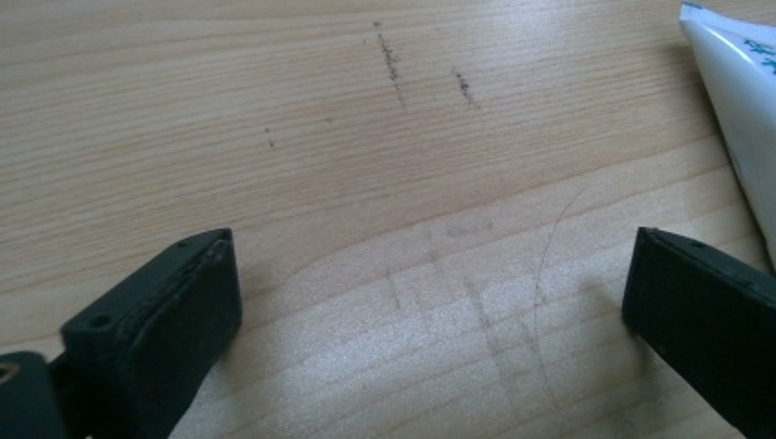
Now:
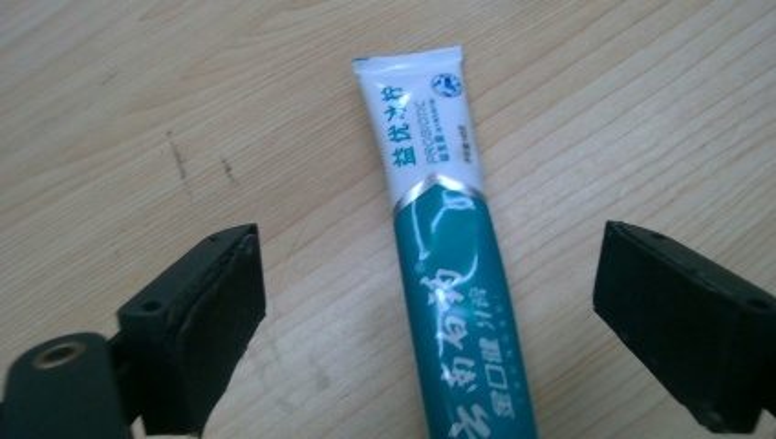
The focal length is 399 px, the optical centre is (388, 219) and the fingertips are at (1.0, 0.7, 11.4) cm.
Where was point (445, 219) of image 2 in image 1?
out of view
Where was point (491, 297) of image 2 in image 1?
out of view
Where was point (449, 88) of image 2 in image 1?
out of view
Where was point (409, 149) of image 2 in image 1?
out of view
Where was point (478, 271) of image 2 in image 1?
out of view
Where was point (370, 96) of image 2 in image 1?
[715, 47]
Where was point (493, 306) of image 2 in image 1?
out of view
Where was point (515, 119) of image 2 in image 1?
out of view
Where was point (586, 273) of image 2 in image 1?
out of view
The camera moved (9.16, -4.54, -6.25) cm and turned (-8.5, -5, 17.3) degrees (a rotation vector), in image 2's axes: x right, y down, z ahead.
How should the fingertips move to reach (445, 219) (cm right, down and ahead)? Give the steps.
In image 1: out of view, so can't triangulate
Estimated depth ≈ 13.2 cm
Right of the camera = (x - centre x) · depth / focal length = (445 - 388) · 13.2 / 399 = 1.9 cm
Down from the camera = (y - centre y) · depth / focal length = (219 - 219) · 13.2 / 399 = 0.0 cm
From the fingertips = (right, down, depth) - fingertips = (1.9, 0.0, 13.2) - (1.0, 0.7, 11.4) = (0.9, -0.7, 1.8) cm
Between the fingers? no
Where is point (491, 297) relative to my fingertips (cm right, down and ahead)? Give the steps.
In image 1: out of view, so can't triangulate
Estimated depth ≈ 12.3 cm
Right of the camera = (x - centre x) · depth / focal length = (491 - 388) · 12.3 / 399 = 3.2 cm
Down from the camera = (y - centre y) · depth / focal length = (297 - 219) · 12.3 / 399 = 2.4 cm
From the fingertips = (right, down, depth) - fingertips = (3.2, 2.4, 12.3) - (1.0, 0.7, 11.4) = (2.2, 1.7, 0.9) cm
Between the fingers? no
